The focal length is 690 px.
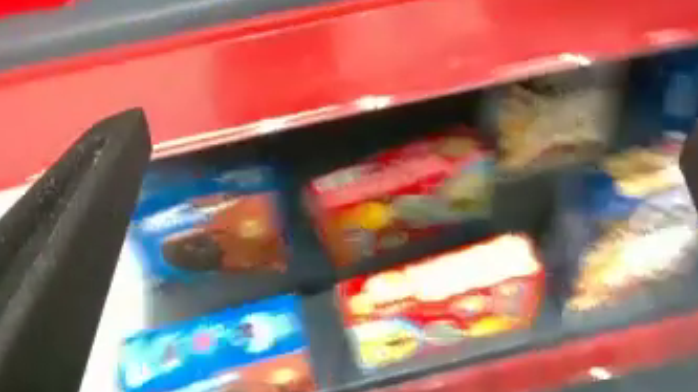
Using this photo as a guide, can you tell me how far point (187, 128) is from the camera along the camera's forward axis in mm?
247

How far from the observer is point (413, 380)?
1.798 ft

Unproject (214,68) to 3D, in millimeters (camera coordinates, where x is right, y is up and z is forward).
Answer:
(-46, 44, 236)

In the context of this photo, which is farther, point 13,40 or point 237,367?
point 237,367

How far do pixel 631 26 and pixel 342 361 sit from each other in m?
0.376

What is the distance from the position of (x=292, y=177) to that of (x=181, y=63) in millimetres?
361

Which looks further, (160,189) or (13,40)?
(160,189)

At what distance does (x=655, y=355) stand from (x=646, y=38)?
1.318 feet

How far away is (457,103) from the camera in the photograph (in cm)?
59.8

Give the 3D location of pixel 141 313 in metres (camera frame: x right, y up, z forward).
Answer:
(-0.178, -0.101, 0.596)

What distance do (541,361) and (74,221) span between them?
52.0 cm

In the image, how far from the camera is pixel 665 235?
1.640 ft

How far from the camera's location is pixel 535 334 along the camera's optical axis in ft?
1.817

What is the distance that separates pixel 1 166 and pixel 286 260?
368 mm

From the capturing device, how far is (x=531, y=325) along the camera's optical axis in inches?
21.90

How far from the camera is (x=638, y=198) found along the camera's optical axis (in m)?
0.457

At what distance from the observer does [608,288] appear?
537mm

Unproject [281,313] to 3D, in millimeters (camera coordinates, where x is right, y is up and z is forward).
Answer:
(-48, -85, 498)

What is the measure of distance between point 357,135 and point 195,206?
5.91 inches

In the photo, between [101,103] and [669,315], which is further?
[669,315]

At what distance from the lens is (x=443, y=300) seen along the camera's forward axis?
0.501 m
